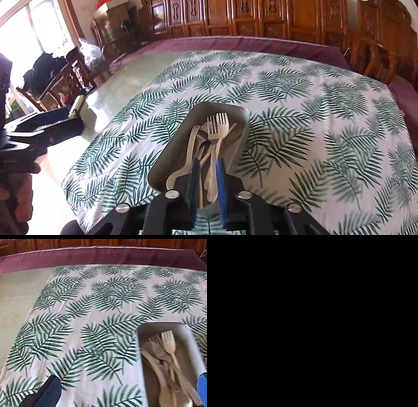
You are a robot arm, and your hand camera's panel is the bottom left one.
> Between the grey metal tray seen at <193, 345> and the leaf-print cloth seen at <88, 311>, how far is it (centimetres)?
Around 28.9 cm.
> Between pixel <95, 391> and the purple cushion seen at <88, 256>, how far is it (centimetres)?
Around 92.9 cm.
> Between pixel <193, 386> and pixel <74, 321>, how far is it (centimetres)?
Around 32.8 cm.
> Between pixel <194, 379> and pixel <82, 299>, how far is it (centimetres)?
Around 38.1 cm.
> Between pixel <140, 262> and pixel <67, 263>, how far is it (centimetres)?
Around 43.5 cm.
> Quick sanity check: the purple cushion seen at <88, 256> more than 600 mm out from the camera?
yep
